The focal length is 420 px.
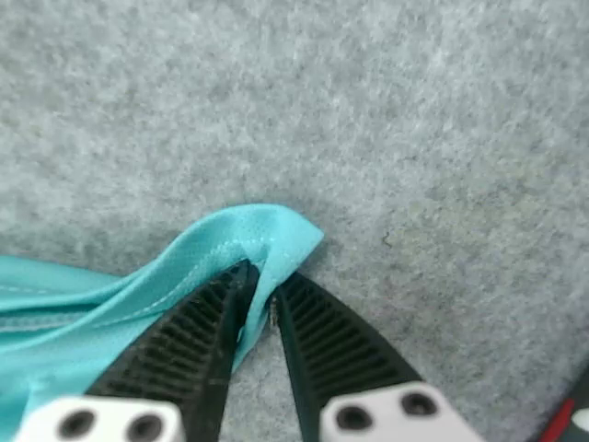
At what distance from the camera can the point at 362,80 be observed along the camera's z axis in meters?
0.108

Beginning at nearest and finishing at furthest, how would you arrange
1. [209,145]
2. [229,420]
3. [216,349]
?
[216,349]
[209,145]
[229,420]

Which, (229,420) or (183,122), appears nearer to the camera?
(183,122)

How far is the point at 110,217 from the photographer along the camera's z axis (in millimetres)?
114

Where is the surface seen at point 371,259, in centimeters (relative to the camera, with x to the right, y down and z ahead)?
(2.4, 1.3, 12.1)

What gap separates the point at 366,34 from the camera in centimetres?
10.5

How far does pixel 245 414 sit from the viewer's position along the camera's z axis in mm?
133

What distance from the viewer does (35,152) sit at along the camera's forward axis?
4.29 inches

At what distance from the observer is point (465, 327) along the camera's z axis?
0.128 meters

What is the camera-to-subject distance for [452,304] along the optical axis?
0.414 feet

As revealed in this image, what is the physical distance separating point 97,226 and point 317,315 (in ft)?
0.211

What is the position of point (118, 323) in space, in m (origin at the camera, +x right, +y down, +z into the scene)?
(-0.046, 0.029, 0.113)

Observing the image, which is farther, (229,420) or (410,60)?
(229,420)

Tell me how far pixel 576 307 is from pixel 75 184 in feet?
0.494

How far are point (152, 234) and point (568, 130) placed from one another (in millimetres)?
117

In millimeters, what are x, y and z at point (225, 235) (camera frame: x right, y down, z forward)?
(-18, 5, 116)

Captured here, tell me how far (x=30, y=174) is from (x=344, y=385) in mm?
95

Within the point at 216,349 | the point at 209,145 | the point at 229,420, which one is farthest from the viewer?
the point at 229,420

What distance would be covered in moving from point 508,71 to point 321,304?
77mm

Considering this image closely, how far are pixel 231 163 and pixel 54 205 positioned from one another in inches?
1.92

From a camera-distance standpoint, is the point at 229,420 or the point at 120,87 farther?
the point at 229,420

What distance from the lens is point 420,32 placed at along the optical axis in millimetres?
106

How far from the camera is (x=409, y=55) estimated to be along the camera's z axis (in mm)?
107
